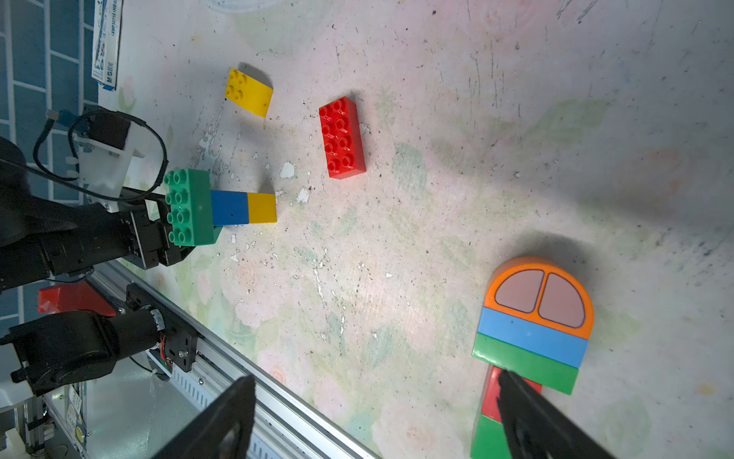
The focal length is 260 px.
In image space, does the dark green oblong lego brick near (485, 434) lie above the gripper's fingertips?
no

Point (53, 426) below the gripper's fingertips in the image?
yes

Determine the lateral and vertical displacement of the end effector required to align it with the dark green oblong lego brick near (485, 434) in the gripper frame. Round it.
right: 9 cm, down: 12 cm

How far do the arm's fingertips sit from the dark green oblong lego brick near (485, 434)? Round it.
approximately 16 cm

